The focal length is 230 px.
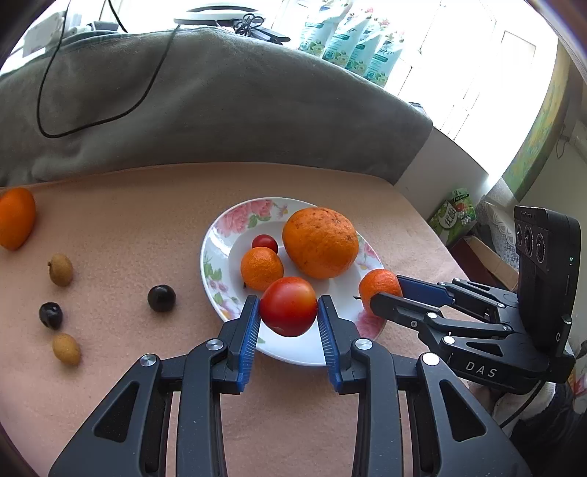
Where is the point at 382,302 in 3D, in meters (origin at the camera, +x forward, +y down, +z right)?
(0.149, 0.042, 0.068)

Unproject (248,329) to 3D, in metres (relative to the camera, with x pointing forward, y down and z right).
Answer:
(0.091, 0.037, -0.017)

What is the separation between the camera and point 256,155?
0.988 feet

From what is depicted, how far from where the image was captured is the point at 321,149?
1.117ft

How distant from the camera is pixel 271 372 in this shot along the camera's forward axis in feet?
0.49

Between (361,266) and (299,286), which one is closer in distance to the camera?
(299,286)

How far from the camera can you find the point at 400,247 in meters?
0.31

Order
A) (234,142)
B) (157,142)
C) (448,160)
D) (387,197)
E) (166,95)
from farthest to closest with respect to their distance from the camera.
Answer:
(448,160) → (387,197) → (234,142) → (157,142) → (166,95)

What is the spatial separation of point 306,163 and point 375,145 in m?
0.14

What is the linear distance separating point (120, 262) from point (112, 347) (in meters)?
0.08

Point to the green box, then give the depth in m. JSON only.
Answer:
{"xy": [453, 217], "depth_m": 0.621}

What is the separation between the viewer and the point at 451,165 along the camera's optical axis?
0.51m

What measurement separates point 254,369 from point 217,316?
0.05 metres

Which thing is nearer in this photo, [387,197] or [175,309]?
[175,309]

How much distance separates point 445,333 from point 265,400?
0.421 feet

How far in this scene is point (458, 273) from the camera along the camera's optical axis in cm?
32.0

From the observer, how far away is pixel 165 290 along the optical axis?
150 mm

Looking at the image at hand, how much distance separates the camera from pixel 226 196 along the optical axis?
264 mm
